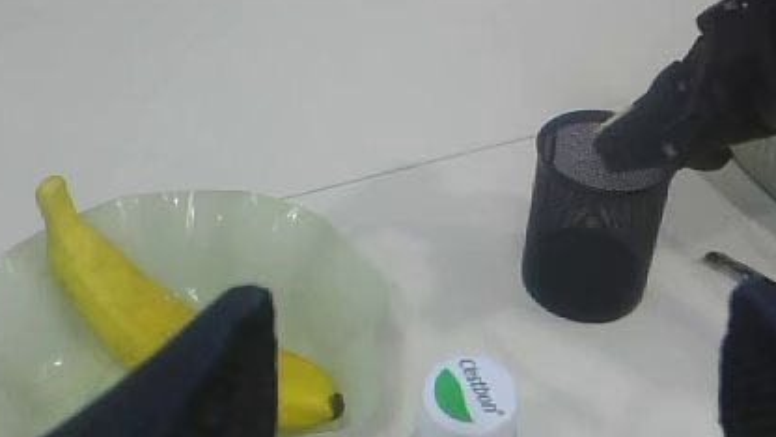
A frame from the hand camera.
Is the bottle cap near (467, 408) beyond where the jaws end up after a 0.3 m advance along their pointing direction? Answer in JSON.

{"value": false}

